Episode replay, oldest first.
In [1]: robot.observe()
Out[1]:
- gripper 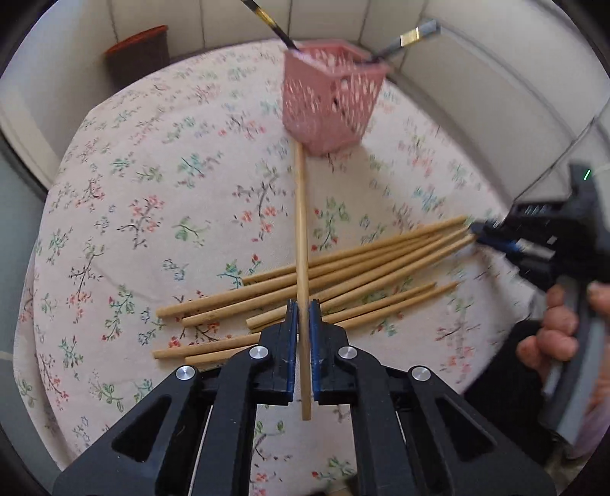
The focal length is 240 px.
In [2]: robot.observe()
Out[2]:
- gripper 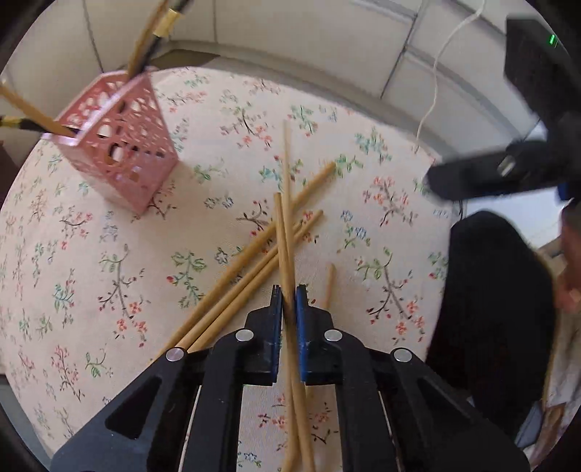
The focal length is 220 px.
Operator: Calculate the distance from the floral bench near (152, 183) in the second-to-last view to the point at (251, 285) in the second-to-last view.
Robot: 6.1 inches
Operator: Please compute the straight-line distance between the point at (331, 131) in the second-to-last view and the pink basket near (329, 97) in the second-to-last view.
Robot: 1.8 inches
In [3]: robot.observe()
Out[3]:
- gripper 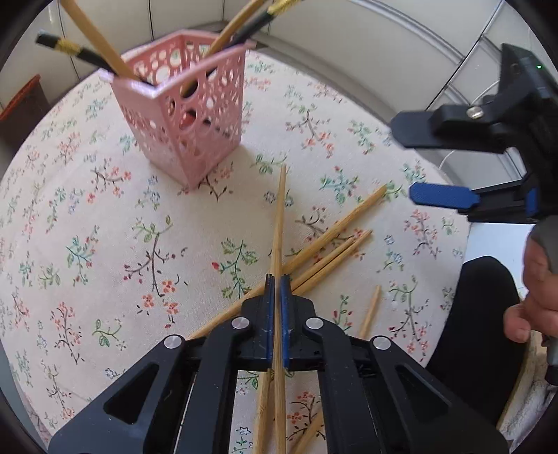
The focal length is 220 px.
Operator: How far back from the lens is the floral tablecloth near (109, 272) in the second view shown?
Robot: 5.2 inches
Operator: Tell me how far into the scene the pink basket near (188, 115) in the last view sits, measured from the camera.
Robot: 4.2 inches
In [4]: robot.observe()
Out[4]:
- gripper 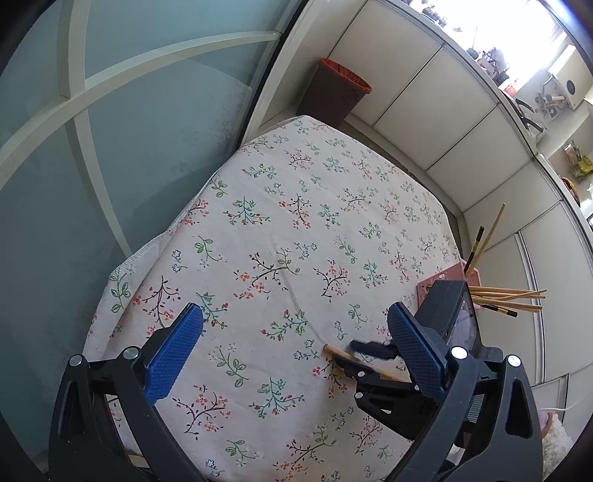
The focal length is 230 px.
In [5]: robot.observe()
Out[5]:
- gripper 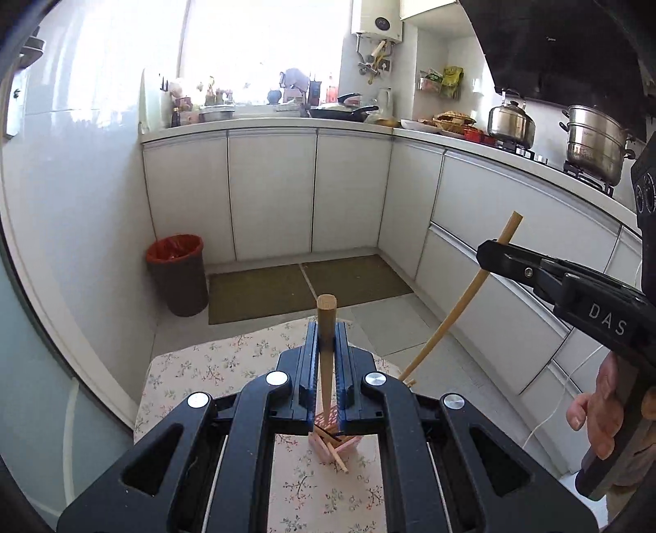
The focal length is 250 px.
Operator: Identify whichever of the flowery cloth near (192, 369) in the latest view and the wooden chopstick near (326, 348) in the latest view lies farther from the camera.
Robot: the flowery cloth
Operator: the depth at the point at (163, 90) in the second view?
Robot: 8.6 inches
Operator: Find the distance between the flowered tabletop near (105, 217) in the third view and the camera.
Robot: 5.7 inches
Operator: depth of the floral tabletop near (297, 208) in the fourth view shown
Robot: 12.7 inches
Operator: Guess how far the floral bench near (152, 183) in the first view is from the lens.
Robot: 7.8 inches
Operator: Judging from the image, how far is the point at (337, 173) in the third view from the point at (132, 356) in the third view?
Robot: 9.4 inches
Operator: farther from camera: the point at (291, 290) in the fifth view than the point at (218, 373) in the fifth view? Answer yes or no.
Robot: yes
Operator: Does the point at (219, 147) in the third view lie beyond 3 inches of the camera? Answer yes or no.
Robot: yes
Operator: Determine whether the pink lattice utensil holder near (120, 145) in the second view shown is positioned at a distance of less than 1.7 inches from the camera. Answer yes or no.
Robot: no
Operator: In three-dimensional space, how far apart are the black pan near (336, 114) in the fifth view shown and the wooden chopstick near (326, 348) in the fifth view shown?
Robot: 51.9 inches
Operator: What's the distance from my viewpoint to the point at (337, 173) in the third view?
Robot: 7.7 inches
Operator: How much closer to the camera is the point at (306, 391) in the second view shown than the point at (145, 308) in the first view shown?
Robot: 1.3 inches
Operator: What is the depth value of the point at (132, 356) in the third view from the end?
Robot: 4.4 inches
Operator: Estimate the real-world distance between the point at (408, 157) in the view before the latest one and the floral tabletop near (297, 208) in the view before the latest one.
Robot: 44.3 inches
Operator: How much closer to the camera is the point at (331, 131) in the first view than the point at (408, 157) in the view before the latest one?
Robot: 36.7 inches
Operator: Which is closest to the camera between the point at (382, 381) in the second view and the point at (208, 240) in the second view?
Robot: the point at (382, 381) in the second view
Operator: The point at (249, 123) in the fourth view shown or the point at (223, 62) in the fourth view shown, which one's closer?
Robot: the point at (223, 62) in the fourth view shown
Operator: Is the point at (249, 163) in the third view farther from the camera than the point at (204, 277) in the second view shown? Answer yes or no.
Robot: yes
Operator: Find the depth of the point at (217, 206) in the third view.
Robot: 6.5 inches
